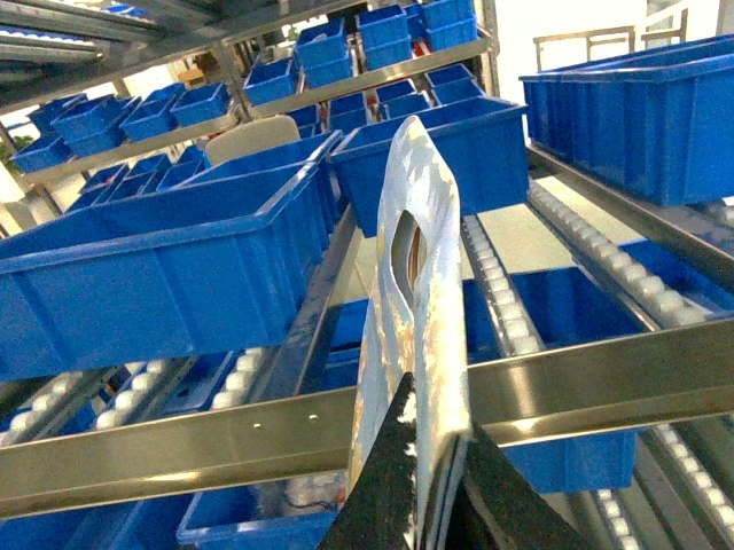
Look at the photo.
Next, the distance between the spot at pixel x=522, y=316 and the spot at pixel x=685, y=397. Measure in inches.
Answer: 7.1 in.
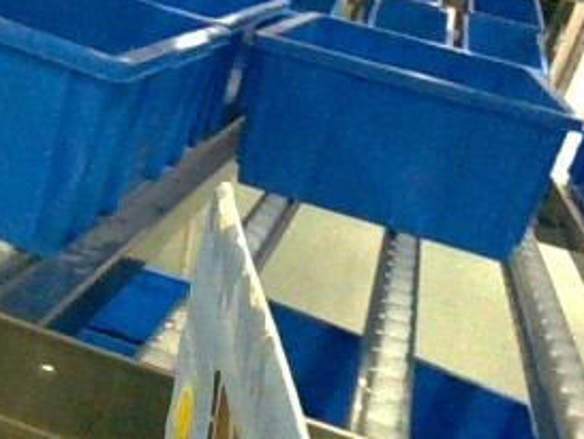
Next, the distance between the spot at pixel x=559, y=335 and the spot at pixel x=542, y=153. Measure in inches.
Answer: 7.6 in.
